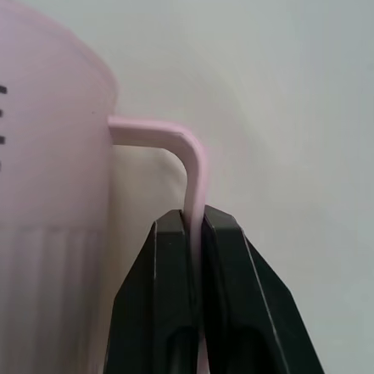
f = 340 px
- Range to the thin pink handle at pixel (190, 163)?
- Around 3.5 inches.
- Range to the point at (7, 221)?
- Around 2.5 inches.
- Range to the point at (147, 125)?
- Around 3.4 inches.
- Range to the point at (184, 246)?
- Around 2.8 inches.
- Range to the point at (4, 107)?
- Around 2.6 inches.
